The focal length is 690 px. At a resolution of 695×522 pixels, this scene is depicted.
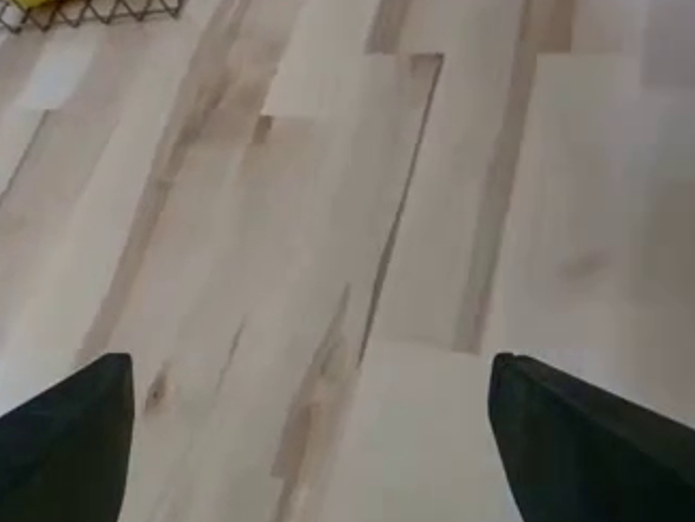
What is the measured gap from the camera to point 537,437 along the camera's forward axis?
9.6 cm

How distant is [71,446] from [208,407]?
0.700 feet

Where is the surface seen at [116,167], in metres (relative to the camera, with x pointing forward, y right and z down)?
(0.365, -0.126, -0.051)

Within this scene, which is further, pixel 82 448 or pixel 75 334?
pixel 75 334

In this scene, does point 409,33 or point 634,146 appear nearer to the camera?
point 634,146

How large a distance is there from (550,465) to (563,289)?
19.5cm

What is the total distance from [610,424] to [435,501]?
0.18 m

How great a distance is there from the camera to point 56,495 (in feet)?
0.24

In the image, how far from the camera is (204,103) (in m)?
0.38

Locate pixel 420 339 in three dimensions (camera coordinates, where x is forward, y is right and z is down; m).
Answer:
(0.280, 0.027, 0.031)

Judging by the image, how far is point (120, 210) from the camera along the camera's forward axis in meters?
0.35

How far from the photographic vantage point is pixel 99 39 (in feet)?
1.40

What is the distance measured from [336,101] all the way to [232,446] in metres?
0.18

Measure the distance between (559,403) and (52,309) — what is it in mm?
292

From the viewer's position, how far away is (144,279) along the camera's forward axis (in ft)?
1.06

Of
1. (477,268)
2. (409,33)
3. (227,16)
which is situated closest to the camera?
(477,268)

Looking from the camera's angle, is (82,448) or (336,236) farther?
(336,236)

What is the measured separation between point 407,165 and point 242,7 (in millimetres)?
163

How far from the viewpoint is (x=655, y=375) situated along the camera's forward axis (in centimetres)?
25.6

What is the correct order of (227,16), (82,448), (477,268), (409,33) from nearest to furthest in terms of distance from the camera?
(82,448), (477,268), (409,33), (227,16)

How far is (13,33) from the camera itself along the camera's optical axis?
451 millimetres

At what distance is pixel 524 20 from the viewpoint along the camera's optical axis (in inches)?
13.90

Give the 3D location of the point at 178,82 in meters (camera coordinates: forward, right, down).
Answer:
(0.387, -0.097, -0.102)
